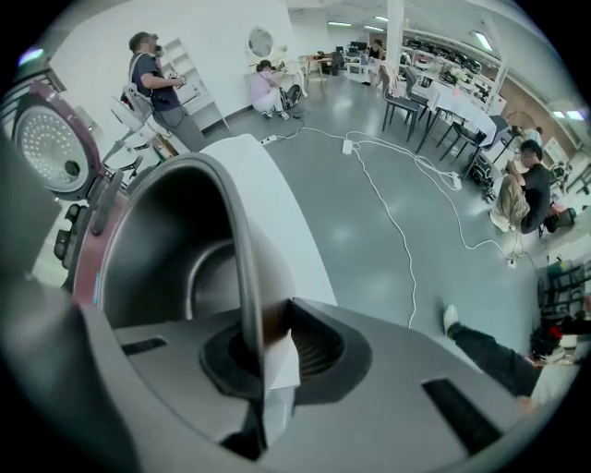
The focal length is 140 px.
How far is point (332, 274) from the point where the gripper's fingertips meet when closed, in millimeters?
814

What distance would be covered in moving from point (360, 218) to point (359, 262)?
1.079ft

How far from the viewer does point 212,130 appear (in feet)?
7.120

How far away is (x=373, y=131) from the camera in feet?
4.517

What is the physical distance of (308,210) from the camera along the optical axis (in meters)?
1.063

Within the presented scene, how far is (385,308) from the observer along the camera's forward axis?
71.0 cm

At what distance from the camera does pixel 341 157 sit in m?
1.244

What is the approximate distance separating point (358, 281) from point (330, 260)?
225mm

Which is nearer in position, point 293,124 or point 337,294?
point 337,294

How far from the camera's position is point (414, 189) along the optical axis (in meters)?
0.982

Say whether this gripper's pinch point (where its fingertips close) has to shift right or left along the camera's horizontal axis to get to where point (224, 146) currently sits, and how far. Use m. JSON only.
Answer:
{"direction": "left", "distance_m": 0.196}

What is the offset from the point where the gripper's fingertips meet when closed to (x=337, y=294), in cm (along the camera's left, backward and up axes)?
(-27.3, -69.1, -33.1)

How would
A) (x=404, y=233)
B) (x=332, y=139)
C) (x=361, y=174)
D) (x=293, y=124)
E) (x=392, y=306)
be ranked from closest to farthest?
(x=392, y=306), (x=404, y=233), (x=361, y=174), (x=332, y=139), (x=293, y=124)

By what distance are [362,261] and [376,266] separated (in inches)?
3.86

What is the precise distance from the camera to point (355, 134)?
4.538 feet

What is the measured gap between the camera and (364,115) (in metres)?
1.592

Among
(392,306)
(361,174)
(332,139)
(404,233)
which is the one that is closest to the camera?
(392,306)

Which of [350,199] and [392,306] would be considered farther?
[350,199]

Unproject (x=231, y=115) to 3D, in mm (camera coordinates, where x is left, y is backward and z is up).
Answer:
(1291, -2196, 2397)

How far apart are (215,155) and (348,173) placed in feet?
3.692

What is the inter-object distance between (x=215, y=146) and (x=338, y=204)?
2.969ft

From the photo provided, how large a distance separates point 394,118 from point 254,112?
247.9cm

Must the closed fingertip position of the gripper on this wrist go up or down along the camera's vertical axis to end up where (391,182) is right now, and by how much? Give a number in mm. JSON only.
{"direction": "up", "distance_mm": 494}

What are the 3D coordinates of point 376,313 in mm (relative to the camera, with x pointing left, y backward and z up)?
(-501, -709, -499)

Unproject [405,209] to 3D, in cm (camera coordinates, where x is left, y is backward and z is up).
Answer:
(-88.8, -93.0, 18.4)

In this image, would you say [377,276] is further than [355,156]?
No

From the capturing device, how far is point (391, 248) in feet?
2.757
